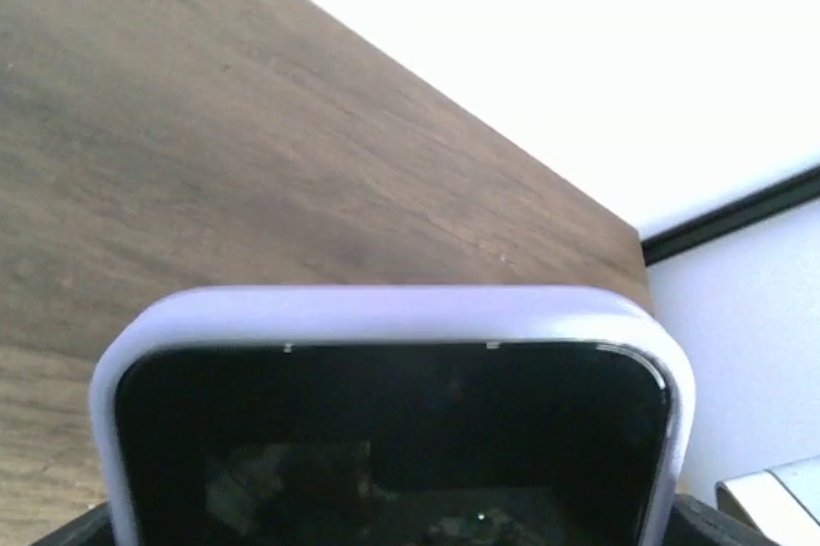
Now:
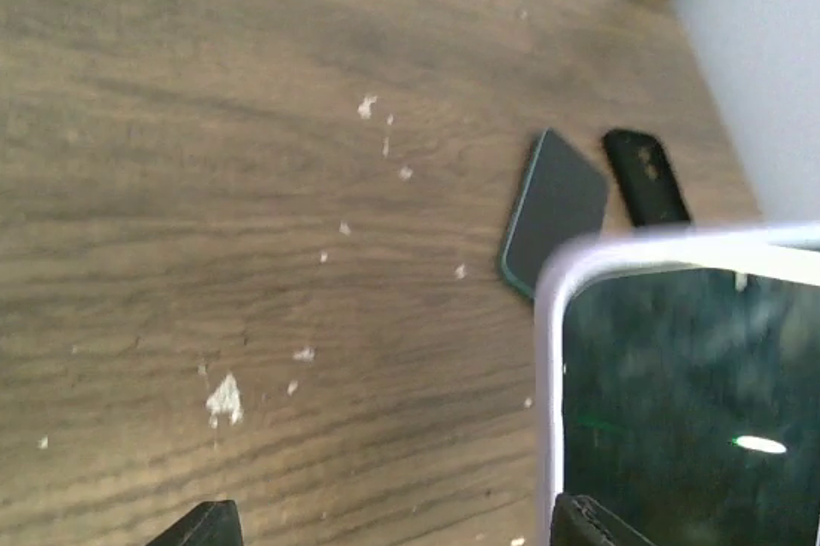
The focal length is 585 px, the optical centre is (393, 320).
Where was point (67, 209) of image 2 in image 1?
[36, 341]
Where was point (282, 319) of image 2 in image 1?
hidden
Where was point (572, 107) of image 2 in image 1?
hidden
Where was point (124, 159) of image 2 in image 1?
[101, 311]
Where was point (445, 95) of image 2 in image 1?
hidden
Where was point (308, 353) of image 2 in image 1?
hidden
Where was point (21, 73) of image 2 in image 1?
[48, 225]
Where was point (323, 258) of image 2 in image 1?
hidden
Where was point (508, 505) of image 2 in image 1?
out of view
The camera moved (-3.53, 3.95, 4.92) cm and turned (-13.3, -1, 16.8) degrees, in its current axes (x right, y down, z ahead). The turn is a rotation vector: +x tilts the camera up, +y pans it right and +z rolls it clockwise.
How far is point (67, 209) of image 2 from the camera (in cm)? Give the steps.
In image 1: (36, 341)
Lens distortion: small
With the camera's turn undone = (36, 341) rotated by (13.3, 1, -16.8) degrees = (52, 307)
Disparity in y = 307 − 209 = 98 px
Pixels from centre = 307 − 320 = -13 px
Depth = (focal length × move down − pixels from centre × move ahead) ÷ disparity = (585 × 3.95 − (-13) × 4.92) ÷ 98 = (2310.75 − (-63.96)) ÷ 98 = 2374.71 ÷ 98 = 24.2 cm
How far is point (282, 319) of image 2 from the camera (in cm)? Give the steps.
In image 1: hidden, so can't triangulate
Estimated depth ≈ 27.0 cm
